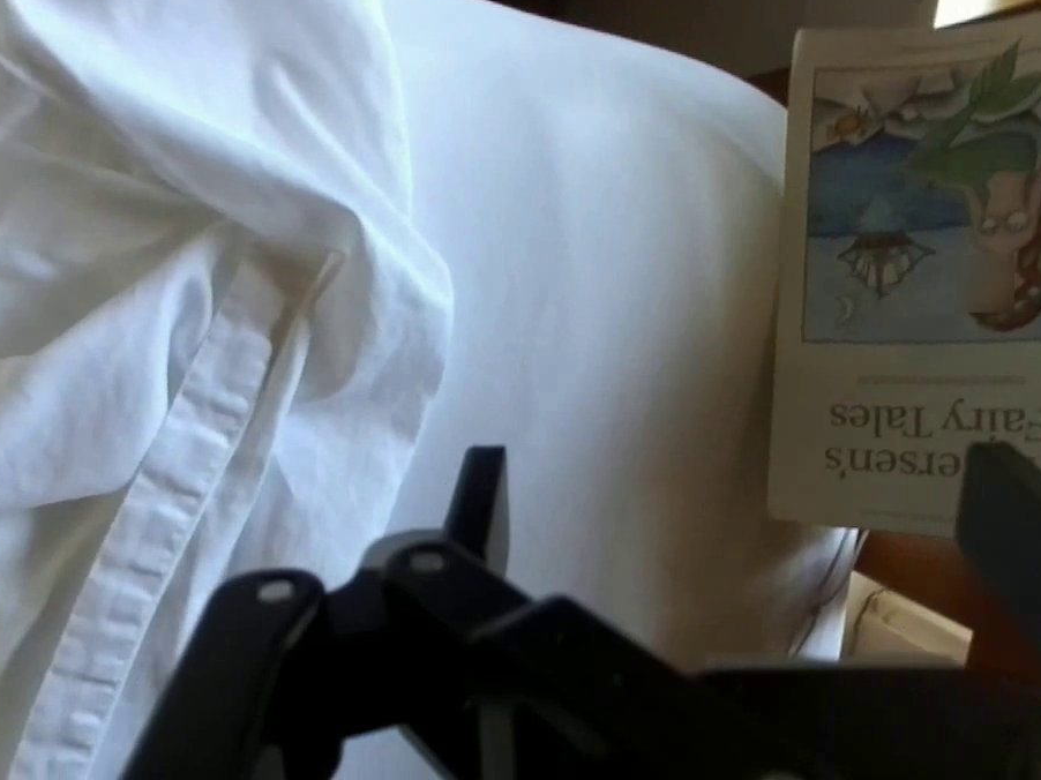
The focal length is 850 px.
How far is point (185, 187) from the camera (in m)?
0.215
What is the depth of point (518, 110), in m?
0.297
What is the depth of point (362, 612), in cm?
11.3
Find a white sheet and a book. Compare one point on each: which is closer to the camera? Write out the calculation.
White sheet: pixel (185, 239), depth ≈ 23.3 cm
Book: pixel (951, 215), depth ≈ 32.5 cm
Compare the depths: 23.3 < 32.5
Closer to the camera: white sheet
